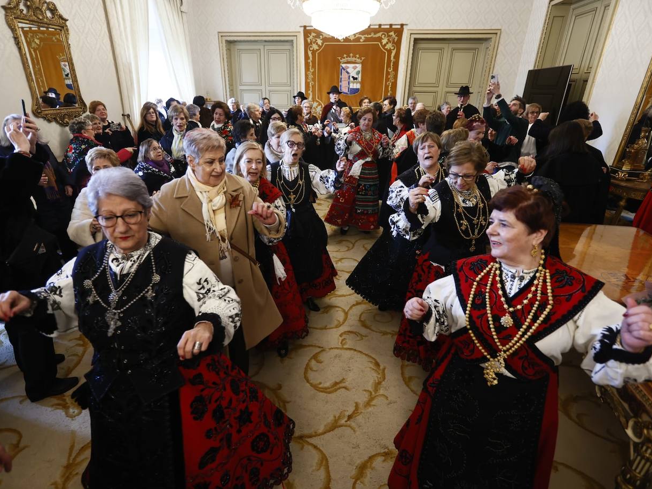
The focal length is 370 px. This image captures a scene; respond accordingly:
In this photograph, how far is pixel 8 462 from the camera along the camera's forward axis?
3.58 ft

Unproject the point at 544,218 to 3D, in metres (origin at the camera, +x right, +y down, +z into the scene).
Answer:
(0.77, -0.09, 1.35)

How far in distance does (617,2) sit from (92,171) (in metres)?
7.26

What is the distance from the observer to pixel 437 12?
28.4ft

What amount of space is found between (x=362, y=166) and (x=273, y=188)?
2334 millimetres

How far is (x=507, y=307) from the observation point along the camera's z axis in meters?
1.42

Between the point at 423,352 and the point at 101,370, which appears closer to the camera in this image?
the point at 101,370

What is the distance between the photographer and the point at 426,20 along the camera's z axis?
8.76m

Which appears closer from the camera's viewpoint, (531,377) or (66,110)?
(531,377)

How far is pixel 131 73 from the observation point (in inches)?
251

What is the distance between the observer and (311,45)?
9172 millimetres

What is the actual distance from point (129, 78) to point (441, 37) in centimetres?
692

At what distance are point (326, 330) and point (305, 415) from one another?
88 cm

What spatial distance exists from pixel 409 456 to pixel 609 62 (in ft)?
22.1

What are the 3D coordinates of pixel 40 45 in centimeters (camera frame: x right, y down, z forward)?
(-354, -247, 446)

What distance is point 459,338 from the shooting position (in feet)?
5.02

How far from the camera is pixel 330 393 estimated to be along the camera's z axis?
96.5 inches

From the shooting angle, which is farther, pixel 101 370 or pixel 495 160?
pixel 495 160

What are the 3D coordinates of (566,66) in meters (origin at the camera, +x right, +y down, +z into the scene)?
(4.12, -3.06, 6.54)

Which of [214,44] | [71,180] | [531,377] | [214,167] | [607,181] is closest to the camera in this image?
[531,377]

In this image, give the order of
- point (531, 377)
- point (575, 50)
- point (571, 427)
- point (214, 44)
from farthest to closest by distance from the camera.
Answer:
point (214, 44)
point (575, 50)
point (571, 427)
point (531, 377)

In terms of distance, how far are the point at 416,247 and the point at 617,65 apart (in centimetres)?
527

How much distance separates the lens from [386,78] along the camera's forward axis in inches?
370
